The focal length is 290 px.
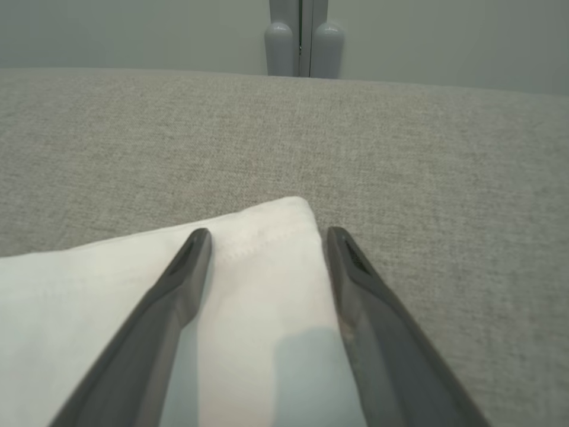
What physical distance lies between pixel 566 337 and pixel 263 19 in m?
0.421

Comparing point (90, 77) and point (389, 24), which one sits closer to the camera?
point (90, 77)

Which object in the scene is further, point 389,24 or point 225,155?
point 389,24

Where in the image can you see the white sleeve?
(55,308)

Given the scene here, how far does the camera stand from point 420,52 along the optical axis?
1.264ft

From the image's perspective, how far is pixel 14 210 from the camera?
0.391ft

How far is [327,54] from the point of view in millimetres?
404

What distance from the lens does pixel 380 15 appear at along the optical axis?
1.158 feet

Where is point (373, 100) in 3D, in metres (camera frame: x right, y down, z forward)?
(0.048, -0.062, 0.165)

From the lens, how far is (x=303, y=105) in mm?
162

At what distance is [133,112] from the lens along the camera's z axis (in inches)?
6.19

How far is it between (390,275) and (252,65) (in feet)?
1.349

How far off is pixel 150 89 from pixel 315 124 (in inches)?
4.02

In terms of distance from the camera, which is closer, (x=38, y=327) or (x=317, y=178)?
(x=38, y=327)

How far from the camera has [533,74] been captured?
0.386 meters

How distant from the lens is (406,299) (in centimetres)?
10.6

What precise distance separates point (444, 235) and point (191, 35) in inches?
17.25

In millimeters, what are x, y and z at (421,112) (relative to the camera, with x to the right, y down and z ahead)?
(72, -53, 159)
